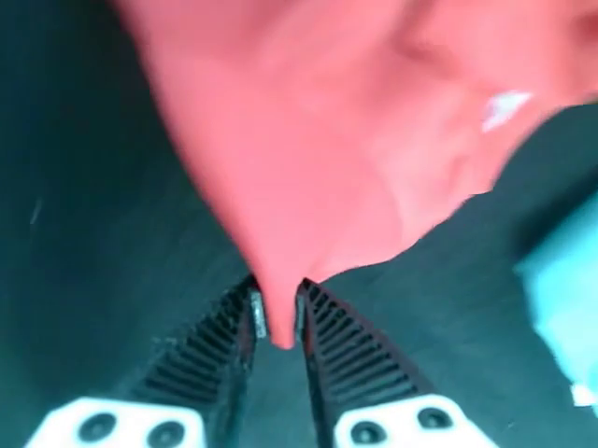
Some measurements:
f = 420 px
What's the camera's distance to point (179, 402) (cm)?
About 8.3 cm.
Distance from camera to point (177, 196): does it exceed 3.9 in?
Yes.
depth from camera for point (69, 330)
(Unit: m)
About 0.248 m.
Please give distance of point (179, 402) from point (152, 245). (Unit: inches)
About 6.7 in.
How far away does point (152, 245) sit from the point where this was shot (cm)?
About 24.1 cm.
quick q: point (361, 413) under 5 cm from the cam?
No.
